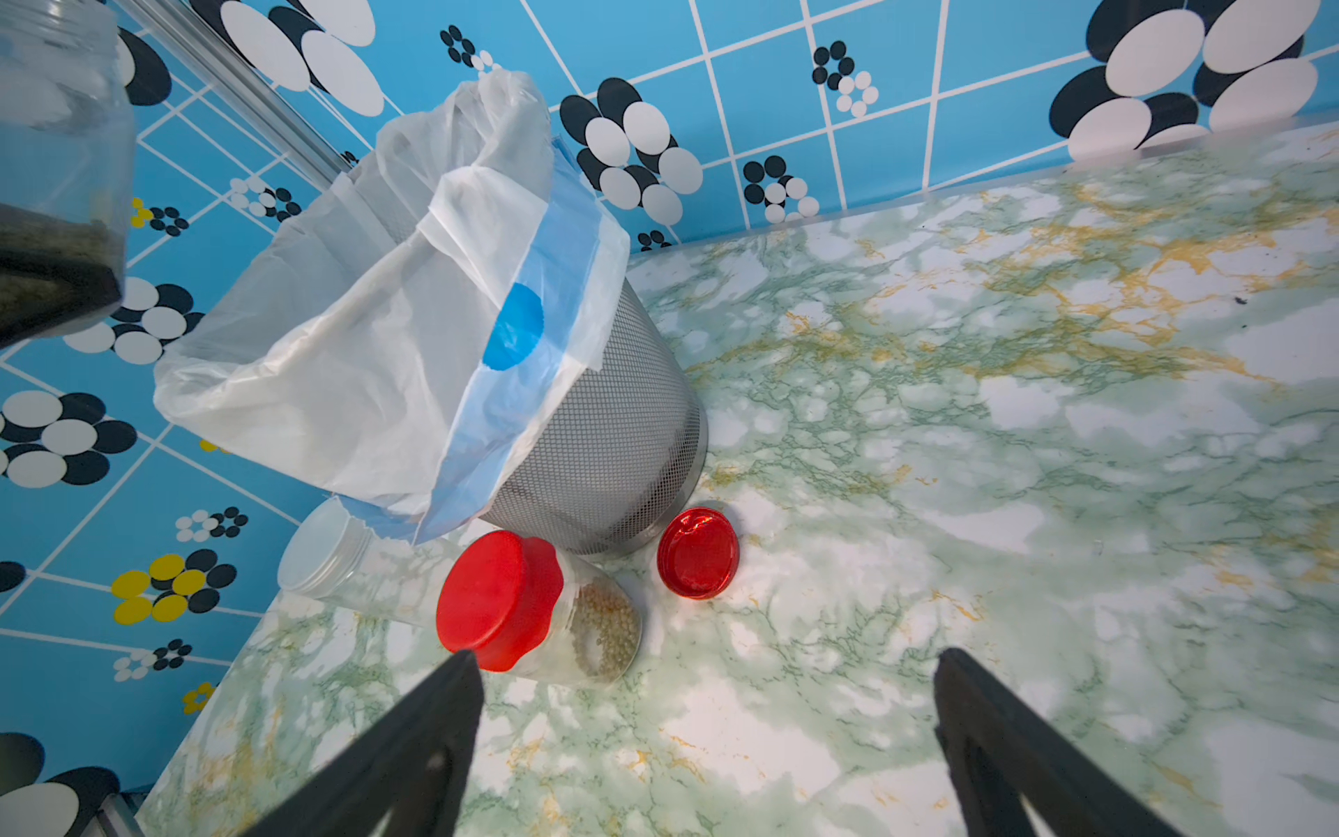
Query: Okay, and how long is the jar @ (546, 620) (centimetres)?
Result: Around 13.5 centimetres.
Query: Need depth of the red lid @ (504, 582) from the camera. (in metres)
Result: Around 0.263 metres.
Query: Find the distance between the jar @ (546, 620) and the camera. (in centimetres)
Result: Around 26.7 centimetres.
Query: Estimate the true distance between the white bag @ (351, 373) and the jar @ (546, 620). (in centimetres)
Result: Around 15.8 centimetres.
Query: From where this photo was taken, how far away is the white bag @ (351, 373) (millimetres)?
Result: Around 192 millimetres.
